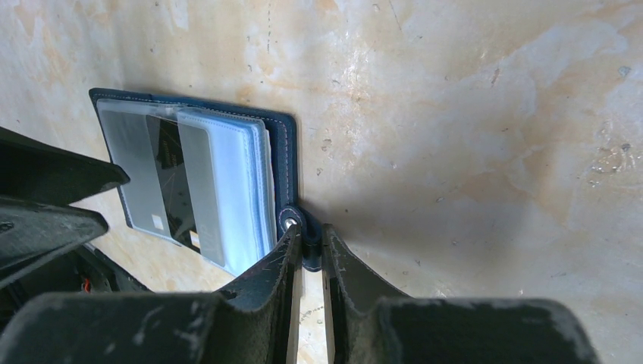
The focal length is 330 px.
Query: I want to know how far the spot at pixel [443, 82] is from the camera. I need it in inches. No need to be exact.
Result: about 4 in
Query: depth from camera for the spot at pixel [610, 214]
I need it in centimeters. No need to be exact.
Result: about 9 cm
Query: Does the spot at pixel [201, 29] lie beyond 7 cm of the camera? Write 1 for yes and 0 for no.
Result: 1
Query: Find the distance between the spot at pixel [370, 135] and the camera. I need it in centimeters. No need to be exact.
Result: about 12 cm
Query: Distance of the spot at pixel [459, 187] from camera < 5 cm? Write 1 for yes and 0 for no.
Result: 0
